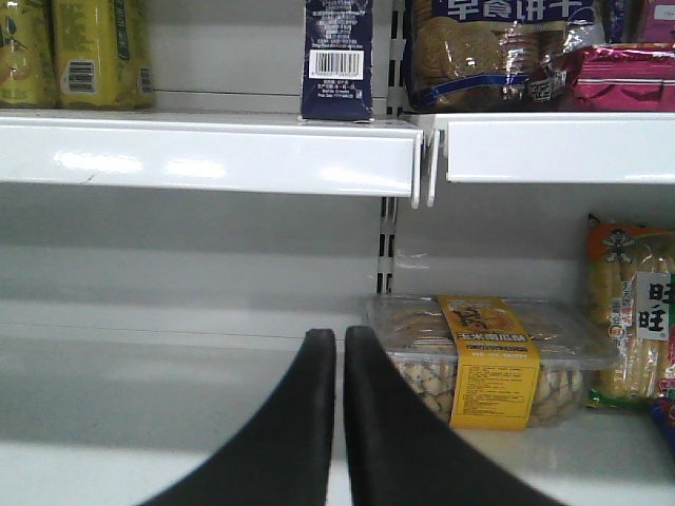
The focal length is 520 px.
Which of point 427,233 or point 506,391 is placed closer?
point 506,391

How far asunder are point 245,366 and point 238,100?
0.312m

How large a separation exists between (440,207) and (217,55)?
306mm

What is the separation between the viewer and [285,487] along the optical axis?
61 mm

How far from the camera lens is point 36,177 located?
0.845 feet

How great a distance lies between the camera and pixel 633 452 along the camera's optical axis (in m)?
0.490

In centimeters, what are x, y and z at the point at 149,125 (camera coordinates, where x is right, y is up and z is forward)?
(-9.2, 5.5, 25.8)

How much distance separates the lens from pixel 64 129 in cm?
25.7

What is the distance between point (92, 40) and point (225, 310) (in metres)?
0.340

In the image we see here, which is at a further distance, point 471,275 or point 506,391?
point 471,275

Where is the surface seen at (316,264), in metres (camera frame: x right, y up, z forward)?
(-0.024, -0.033, 0.638)

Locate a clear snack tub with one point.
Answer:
(485, 358)

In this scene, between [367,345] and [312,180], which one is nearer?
[367,345]

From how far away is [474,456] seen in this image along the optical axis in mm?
69

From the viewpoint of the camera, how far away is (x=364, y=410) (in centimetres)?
8.2

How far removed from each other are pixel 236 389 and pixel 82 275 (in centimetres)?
25.3

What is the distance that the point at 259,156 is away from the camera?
25.2cm

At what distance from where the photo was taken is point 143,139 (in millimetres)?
255
